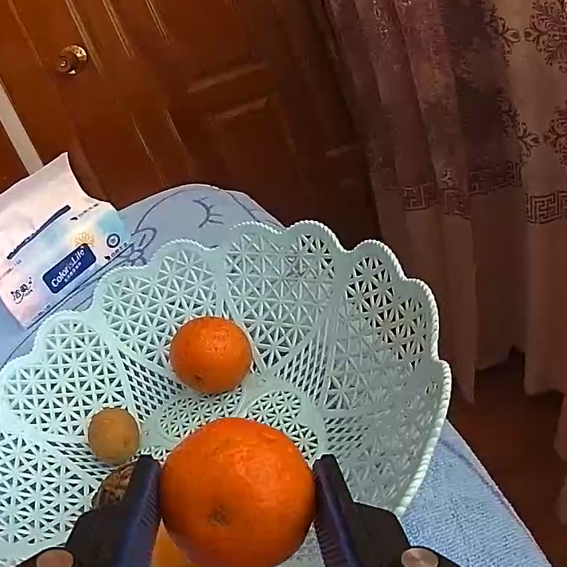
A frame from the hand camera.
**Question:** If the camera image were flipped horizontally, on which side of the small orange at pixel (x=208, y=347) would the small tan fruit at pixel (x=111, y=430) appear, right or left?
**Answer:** right

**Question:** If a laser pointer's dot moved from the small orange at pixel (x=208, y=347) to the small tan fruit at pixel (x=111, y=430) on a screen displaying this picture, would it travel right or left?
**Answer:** left

